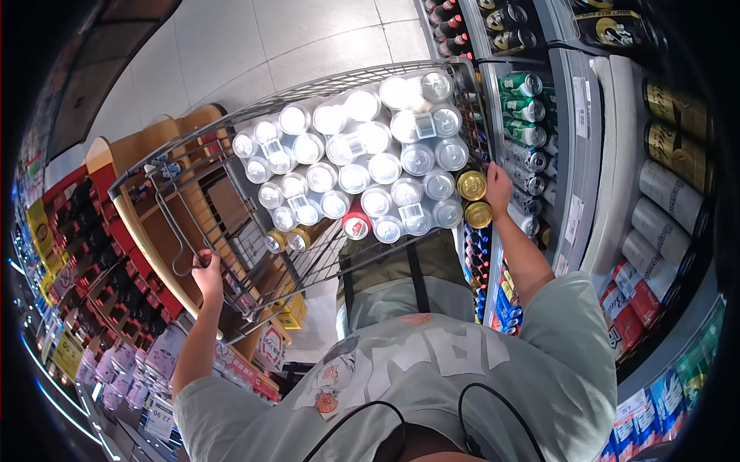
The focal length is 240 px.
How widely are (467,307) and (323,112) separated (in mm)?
538

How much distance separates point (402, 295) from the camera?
0.57 metres

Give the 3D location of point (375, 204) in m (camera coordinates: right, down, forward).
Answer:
(0.008, -0.071, 0.477)

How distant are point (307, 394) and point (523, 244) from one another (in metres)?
0.43

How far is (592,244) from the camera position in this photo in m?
0.35

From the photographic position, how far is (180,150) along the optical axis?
70.6 centimetres

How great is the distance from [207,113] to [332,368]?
1.30 meters

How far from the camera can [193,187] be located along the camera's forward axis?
815 mm

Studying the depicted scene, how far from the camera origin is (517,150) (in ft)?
1.70

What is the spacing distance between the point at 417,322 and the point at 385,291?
0.772 ft

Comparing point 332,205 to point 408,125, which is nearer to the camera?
point 408,125

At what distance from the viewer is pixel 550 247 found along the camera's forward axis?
16.19 inches

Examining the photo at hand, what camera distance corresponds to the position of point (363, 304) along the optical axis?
23.70 inches

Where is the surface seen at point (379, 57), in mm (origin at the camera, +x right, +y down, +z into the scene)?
(35, -868, 885)

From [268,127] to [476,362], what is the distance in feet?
1.66

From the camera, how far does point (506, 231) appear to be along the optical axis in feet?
1.42

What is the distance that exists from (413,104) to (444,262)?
16.58 inches

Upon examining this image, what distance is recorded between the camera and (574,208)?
0.32 meters

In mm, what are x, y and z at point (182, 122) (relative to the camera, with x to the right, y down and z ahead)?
(-1035, -638, 856)
